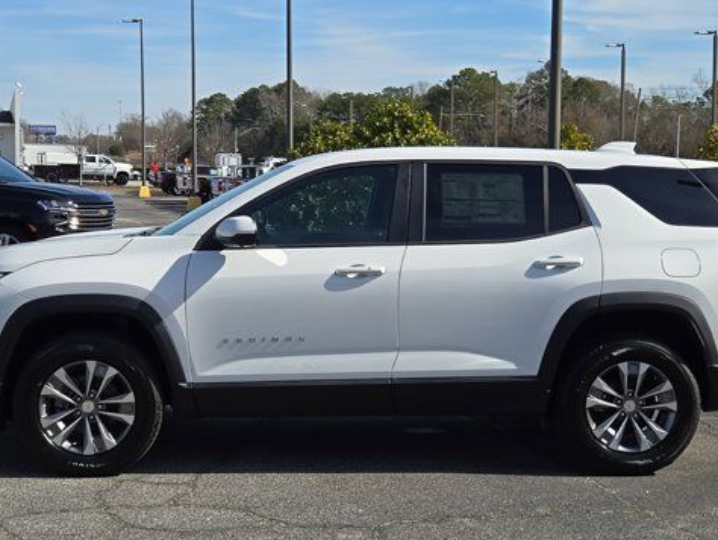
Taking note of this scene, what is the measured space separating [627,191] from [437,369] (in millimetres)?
1485

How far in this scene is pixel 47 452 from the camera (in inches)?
228

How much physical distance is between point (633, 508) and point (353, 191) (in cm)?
225

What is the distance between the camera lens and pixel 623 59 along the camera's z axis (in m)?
48.8

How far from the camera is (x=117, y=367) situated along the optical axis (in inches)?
227

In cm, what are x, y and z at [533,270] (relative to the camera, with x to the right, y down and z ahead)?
(95, 0, 586)

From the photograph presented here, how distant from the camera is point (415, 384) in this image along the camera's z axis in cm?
584

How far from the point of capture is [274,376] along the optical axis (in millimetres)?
5799

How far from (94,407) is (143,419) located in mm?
268

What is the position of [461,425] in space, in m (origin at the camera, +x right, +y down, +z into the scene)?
(0.69, 1.04, 7.28)

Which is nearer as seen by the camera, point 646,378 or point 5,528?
point 5,528

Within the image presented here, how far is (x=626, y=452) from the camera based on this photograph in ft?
19.7

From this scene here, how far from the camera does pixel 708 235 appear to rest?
6051 mm

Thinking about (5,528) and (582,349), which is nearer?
(5,528)

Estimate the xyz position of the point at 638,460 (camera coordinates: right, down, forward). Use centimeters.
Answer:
(155, 106, 600)

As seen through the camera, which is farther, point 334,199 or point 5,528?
point 334,199

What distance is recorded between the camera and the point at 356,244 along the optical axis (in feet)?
19.3

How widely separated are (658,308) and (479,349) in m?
1.02

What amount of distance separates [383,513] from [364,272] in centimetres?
127

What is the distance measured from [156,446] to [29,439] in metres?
0.95

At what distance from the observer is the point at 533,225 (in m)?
5.99
